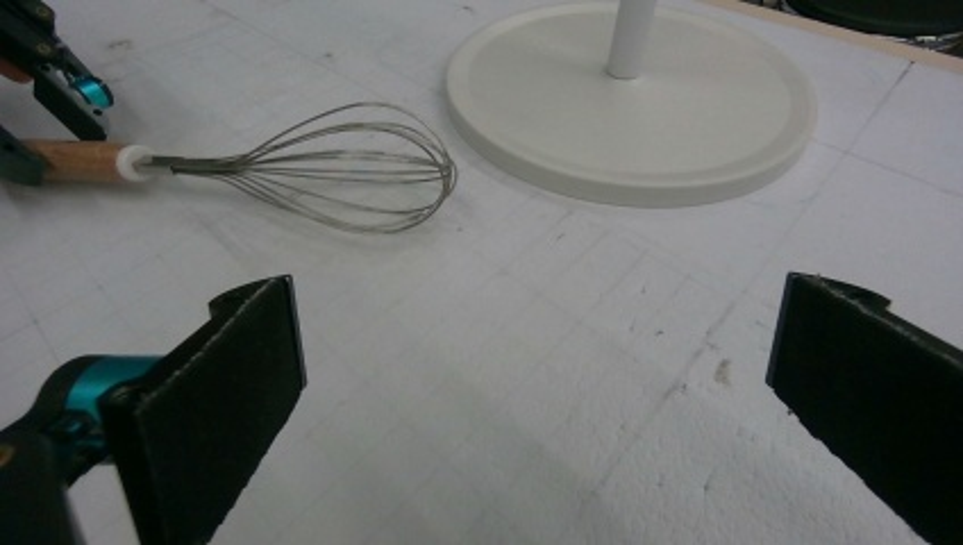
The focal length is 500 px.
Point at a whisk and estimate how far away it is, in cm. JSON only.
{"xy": [362, 175], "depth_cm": 24.8}
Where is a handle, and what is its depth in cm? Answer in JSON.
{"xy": [82, 162], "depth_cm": 23.1}
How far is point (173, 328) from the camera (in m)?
0.189
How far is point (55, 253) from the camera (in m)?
0.217
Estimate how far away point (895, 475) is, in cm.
6.9
